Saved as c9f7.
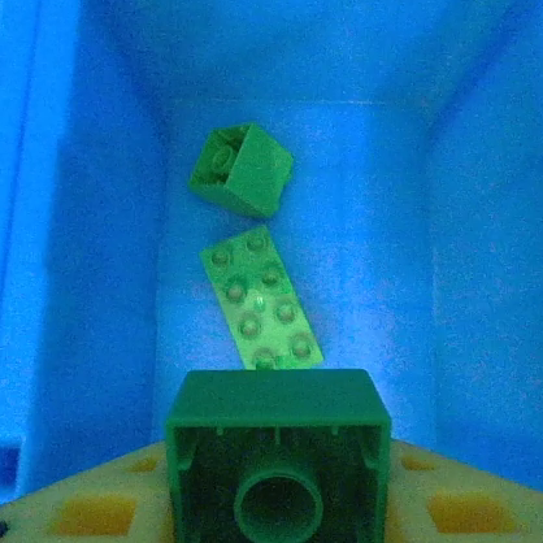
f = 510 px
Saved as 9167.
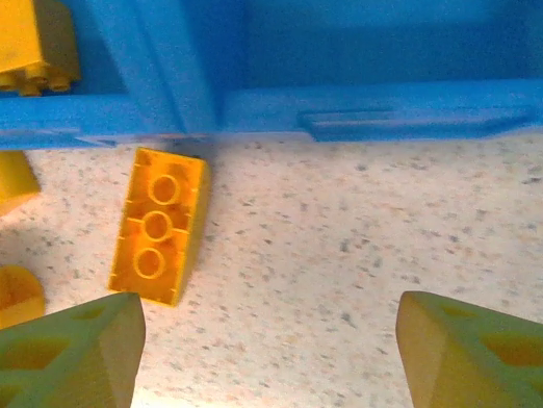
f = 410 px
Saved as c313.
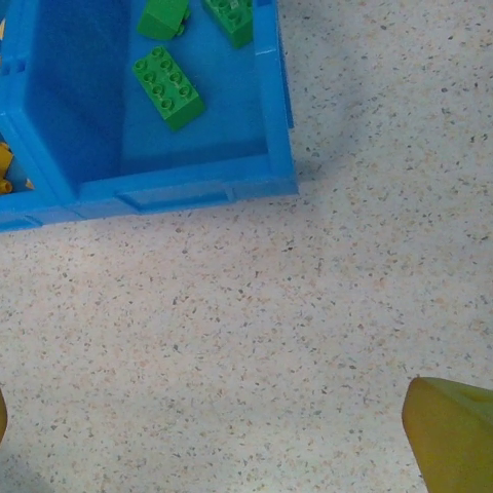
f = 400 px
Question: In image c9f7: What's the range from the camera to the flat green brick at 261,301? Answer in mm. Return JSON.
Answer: {"value_mm": 214}

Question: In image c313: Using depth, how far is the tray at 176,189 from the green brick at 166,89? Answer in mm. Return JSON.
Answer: {"value_mm": 103}

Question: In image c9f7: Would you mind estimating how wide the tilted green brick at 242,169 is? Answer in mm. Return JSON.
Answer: {"value_mm": 43}

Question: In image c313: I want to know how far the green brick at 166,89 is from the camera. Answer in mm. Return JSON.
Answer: {"value_mm": 305}

